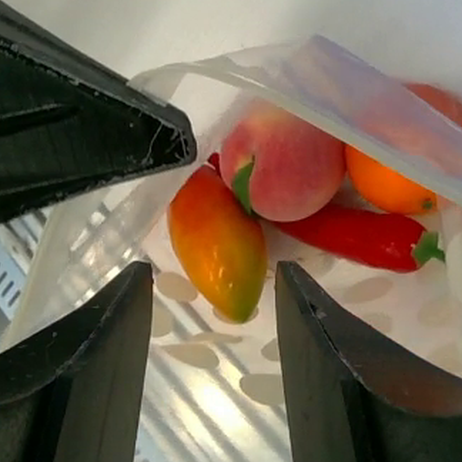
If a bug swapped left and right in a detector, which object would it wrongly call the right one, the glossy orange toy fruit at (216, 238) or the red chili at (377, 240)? the glossy orange toy fruit
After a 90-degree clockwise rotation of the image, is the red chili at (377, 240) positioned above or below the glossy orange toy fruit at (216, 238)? below
